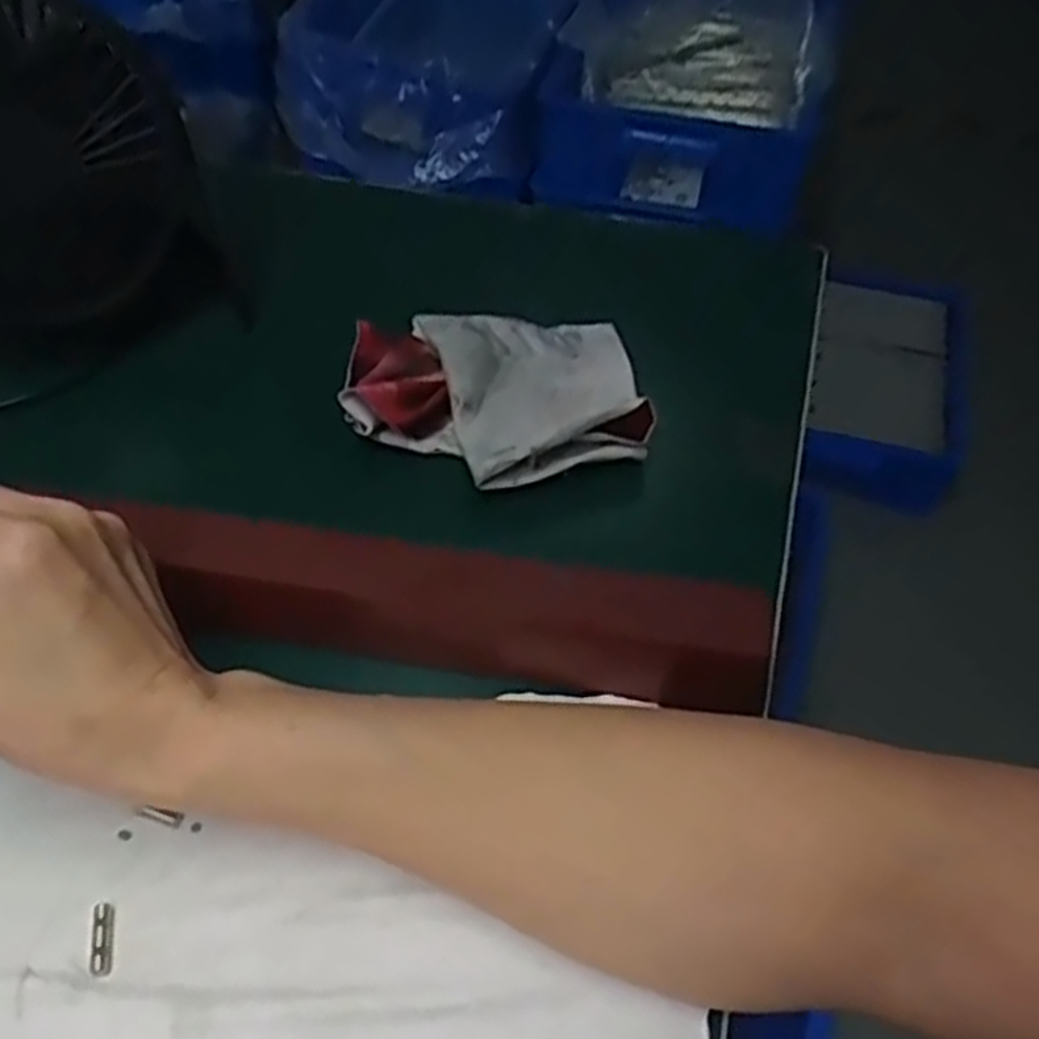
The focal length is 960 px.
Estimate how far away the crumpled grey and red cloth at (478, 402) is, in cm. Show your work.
Edge pixels: (338, 404), (652, 404)
Physical size ≈ 13.2 cm
Size in pixels = 652 - 338 = 314 px
Distance from the camera = focal length · physical size / size in pixels = 960 · 13.2 / 314 = 40.4 cm
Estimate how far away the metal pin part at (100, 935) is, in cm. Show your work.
Edge pixels: (103, 903), (100, 977)
Physical size ≈ 2.2 cm
Size in pixels = √((103 - 100)² + (977 - 903)²) = 74 px
Distance from the camera = focal length · physical size / size in pixels = 960 · 2.2 / 74 = 28.5 cm
